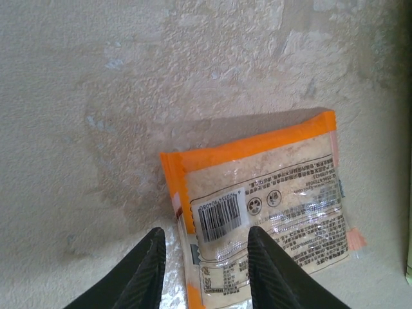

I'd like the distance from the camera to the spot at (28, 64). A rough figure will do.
9 cm

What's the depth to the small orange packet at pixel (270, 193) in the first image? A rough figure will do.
11 cm

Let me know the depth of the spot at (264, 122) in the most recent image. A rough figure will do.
12 cm

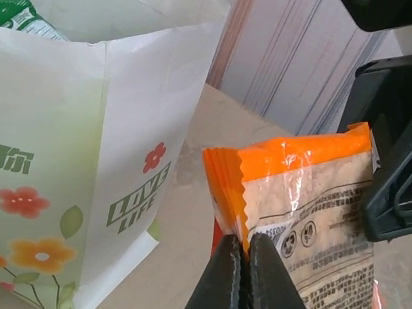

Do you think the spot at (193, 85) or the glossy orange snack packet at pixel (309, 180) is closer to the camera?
the glossy orange snack packet at pixel (309, 180)

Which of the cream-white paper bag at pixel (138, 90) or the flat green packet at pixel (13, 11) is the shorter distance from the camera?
the cream-white paper bag

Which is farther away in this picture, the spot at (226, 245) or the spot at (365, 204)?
the spot at (365, 204)

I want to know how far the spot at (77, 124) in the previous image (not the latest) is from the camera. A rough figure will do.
10 cm

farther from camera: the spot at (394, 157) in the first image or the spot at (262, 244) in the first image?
the spot at (394, 157) in the first image

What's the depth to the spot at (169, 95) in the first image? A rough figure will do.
11 cm

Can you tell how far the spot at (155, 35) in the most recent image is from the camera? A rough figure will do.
22 cm

